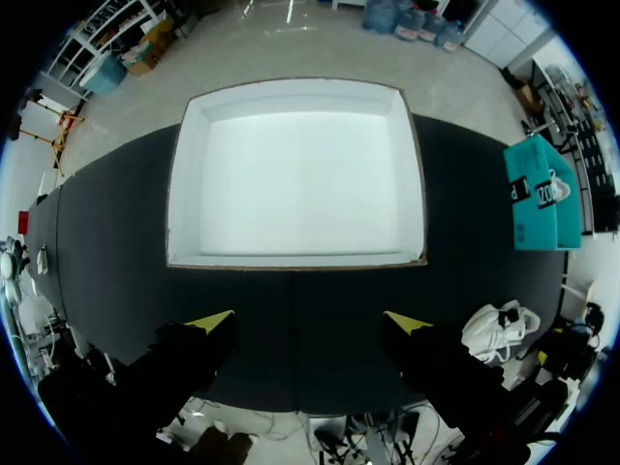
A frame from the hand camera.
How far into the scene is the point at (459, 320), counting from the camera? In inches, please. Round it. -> I'd estimate 14 inches.
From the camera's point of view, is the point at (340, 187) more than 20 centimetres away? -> yes
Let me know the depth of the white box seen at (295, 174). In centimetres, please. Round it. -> It's about 35 centimetres away.
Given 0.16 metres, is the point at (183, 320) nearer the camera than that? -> no
